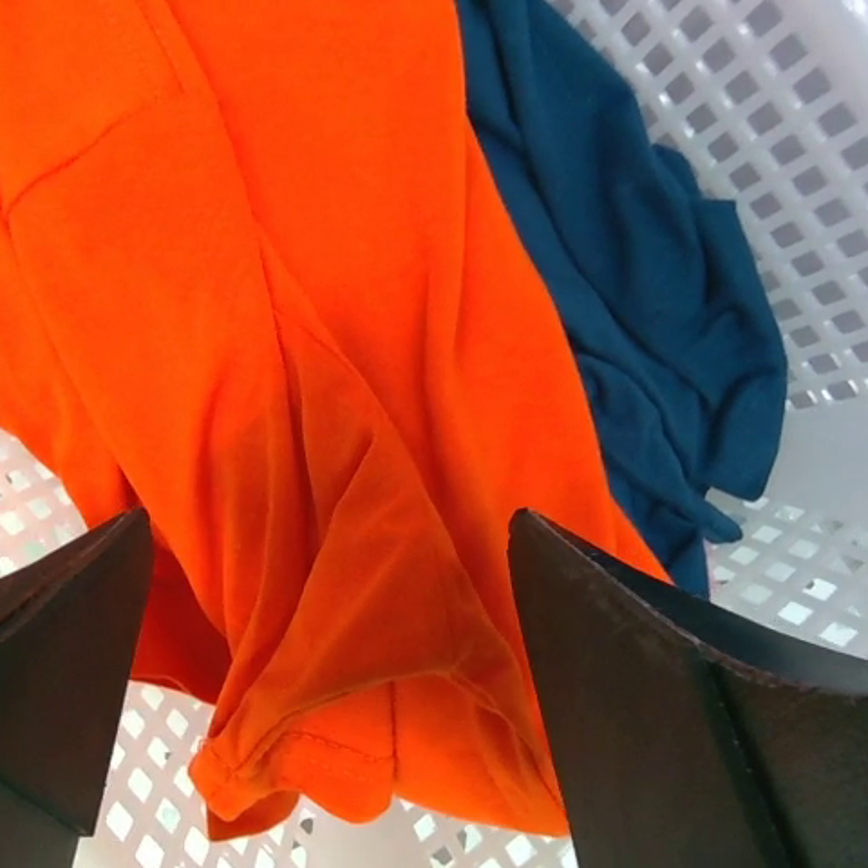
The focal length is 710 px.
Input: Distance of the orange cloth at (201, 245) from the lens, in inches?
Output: 6.8 inches
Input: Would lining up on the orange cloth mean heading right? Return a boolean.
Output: false
